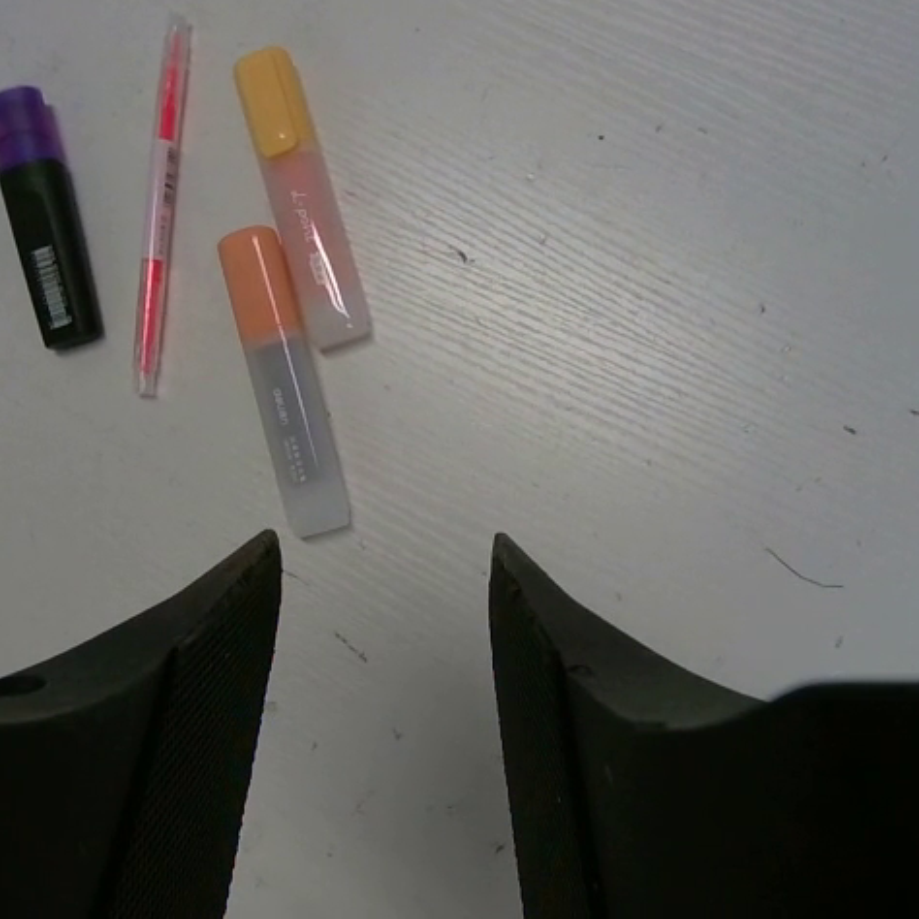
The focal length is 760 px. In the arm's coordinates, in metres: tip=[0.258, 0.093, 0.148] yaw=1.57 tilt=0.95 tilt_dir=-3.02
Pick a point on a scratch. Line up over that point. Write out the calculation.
Scratch: pixel (770, 551)
Where the gripper would land: (460, 529)
Error right in the image ≈ 0.109 m
Error up in the image ≈ -0.006 m
Image right, in the arm's axes = (cos(yaw), sin(yaw)) = (cos(1.57), sin(1.57)) = (0.001, 1.000)
Image up, in the arm's axes = (-sin(yaw), cos(yaw)) = (-1.000, 0.001)
Move = error right * image right + error up * image up = 0.109 * (0.001, 1.000) + (-0.006) * (-1.000, 0.001) = (0.006, 0.109) m
Target = tip + move = (0.258, 0.093) + (0.006, 0.109) = (0.264, 0.202) m
Length of the move = sqrt(0.006^2 + 0.109^2) = 0.109 m
Lined up already (within 0.02 m)? 0.109 >= 0.02, so no
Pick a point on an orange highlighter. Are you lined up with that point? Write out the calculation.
Orange highlighter: pixel (266, 76)
Where the gripper would land: (460, 529)
Error right in the image ≈ -0.072 m
Error up in the image ≈ 0.170 m
Image right, in the arm's axes = (cos(yaw), sin(yaw)) = (cos(1.57), sin(1.57)) = (0.001, 1.000)
Image up, in the arm's axes = (-sin(yaw), cos(yaw)) = (-1.000, 0.001)
Move = error right * image right + error up * image up = -0.072 * (0.001, 1.000) + 0.170 * (-1.000, 0.001) = (-0.170, -0.072) m
Target = tip + move = (0.258, 0.093) + (-0.170, -0.072) = (0.088, 0.021) m
Length of the move = sqrt((-0.170)^2 + (-0.072)^2) = 0.185 m
Lined up (within 0.02 m)? 0.185 >= 0.02, so no
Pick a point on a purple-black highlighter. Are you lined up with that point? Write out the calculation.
Purple-black highlighter: pixel (37, 190)
Where the gripper would land: (460, 529)
Error right in the image ≈ -0.168 m
Error up in the image ≈ 0.133 m
Image right, in the arm's axes = (cos(yaw), sin(yaw)) = (cos(1.57), sin(1.57)) = (0.001, 1.000)
Image up, in the arm's axes = (-sin(yaw), cos(yaw)) = (-1.000, 0.001)
Move = error right * image right + error up * image up = -0.168 * (0.001, 1.000) + 0.133 * (-1.000, 0.001) = (-0.133, -0.168) m
Target = tip + move = (0.258, 0.093) + (-0.133, -0.168) = (0.125, -0.075) m
Length of the move = sqrt((-0.133)^2 + (-0.168)^2) = 0.214 m
Lined up (within 0.02 m)? 0.214 >= 0.02, so no
